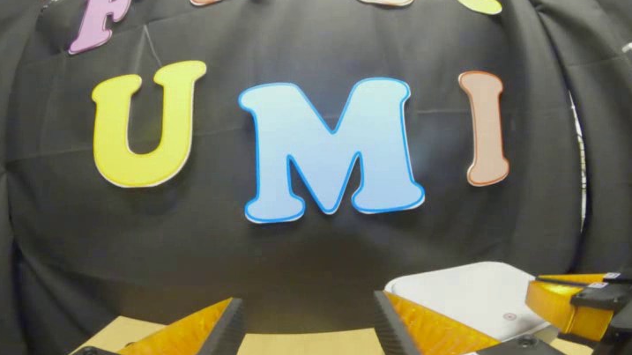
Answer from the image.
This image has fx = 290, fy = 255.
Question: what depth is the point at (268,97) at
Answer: 63.6 cm

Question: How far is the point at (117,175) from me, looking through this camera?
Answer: 61.5 cm

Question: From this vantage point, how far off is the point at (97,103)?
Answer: 60.4 cm

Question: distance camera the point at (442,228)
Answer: 67.7 cm

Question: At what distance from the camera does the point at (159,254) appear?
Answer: 63.8 cm

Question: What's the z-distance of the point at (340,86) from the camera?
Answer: 68.5 cm

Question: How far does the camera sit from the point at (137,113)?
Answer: 63.4 cm

